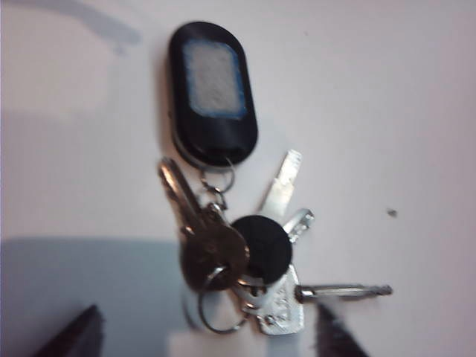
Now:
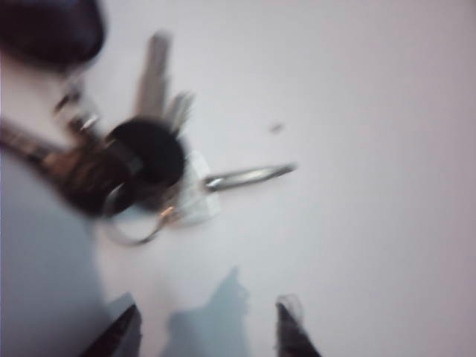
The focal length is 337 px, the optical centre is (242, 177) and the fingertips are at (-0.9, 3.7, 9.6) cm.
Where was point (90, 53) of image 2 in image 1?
[239, 157]
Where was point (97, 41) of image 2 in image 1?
[248, 149]
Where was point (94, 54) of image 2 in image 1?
[242, 159]
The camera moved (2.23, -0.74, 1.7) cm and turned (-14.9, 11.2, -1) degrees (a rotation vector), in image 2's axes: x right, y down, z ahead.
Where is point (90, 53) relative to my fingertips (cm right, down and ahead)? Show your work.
Same point in image 1: (239, 157)
Lens distortion: small
Without the rotation = (239, 157) rotated by (14.9, -11.2, 1) degrees = (171, 63)
Shift in x = 171 - 90 = 81 px
Pixels from centre = 171 - 242 = -71 px
Depth = (focal length * move right - pixels from centre * move ahead) / shift = (337 * 2.23 - (-71) * 1.7) / 81 = (751.51 - (-120.7)) / 81 = 872.21 / 81 = 10.8 cm
Right of the camera = (x - centre x) * depth / focal length = (90 - 242) * 10.8 / 337 = -4.9 cm
Down from the camera = (y - centre y) * depth / focal length = (53 - 177) * 10.8 / 337 = -4.0 cm
From the fingertips = (right, down, depth) - fingertips = (-4.9, -4.0, 10.8) - (-0.9, 3.7, 9.6) = (-4.0, -7.7, 1.2) cm
Is that point where the fingertips would close? no
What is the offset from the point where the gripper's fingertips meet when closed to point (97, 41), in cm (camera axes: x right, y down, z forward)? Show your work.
Same point in image 1: (248, 149)
Lens distortion: small
Without the rotation = (248, 149) rotated by (14.9, -11.2, 1) degrees = (181, 55)
Shift in x = 181 - 97 = 84 px
Pixels from centre = 181 - 242 = -61 px
Depth = (focal length * move right - pixels from centre * move ahead) / shift = (337 * 2.23 - (-61) * 1.7) / 84 = (751.51 - (-103.7)) / 84 = 855.21 / 84 = 10.2 cm
Right of the camera = (x - centre x) * depth / focal length = (97 - 242) * 10.2 / 337 = -4.4 cm
Down from the camera = (y - centre y) * depth / focal length = (41 - 177) * 10.2 / 337 = -4.1 cm
From the fingertips = (right, down, depth) - fingertips = (-4.4, -4.1, 10.2) - (-0.9, 3.7, 9.6) = (-3.5, -7.8, 0.6) cm
Is that point where the fingertips would close? no
